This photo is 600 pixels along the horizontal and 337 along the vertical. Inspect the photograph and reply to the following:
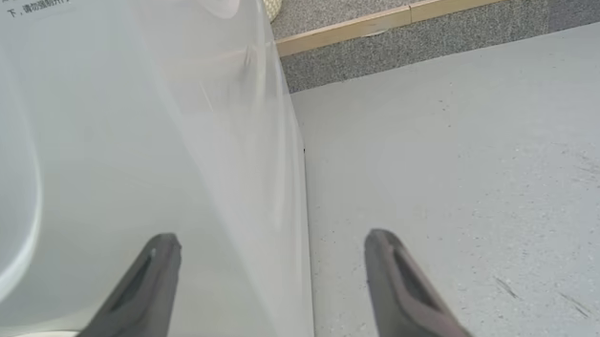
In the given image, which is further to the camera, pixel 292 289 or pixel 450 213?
pixel 450 213

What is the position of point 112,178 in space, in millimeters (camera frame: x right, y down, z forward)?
(-107, 5, 264)

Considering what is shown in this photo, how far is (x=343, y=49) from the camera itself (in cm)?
92.9

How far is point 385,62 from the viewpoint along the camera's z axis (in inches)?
37.37

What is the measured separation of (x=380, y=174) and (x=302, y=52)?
32.9 cm

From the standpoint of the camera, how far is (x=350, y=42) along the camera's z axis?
0.922 m

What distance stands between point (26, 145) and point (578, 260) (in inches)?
21.98

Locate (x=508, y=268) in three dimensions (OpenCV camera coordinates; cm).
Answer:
(23.9, 11.6, 55.8)

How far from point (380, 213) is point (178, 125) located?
0.471 meters

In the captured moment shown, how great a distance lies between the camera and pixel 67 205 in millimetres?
277

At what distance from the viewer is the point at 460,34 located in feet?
3.008

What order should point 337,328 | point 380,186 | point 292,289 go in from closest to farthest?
point 292,289
point 337,328
point 380,186

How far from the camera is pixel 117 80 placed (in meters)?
0.225

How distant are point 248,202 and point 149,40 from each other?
5.94 inches

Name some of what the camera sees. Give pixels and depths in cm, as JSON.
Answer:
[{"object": "washing machine", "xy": [94, 122], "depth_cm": 24.0}]

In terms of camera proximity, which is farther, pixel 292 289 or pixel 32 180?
pixel 292 289

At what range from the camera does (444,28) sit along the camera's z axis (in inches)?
35.80

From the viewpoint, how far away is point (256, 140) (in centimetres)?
40.9
